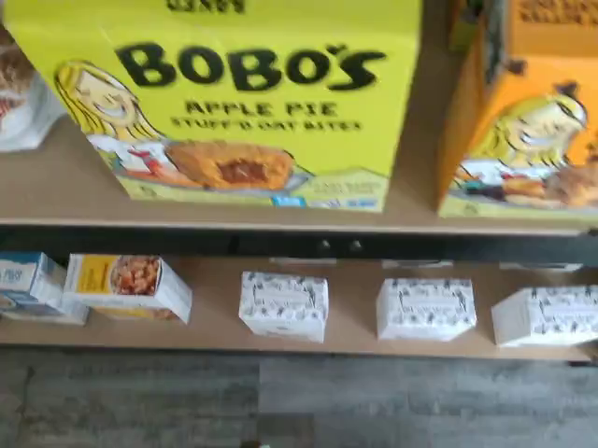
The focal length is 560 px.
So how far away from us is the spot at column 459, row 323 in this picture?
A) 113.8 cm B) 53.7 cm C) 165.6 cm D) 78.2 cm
D
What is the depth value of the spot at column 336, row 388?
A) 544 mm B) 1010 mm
B
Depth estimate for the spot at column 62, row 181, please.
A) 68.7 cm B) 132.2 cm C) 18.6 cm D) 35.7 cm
D
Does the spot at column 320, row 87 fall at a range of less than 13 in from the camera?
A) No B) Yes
B
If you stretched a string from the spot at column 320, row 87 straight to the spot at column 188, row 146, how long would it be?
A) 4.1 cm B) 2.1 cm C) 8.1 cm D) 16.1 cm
C
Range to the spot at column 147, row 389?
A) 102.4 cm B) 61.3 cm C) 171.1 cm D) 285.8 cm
A
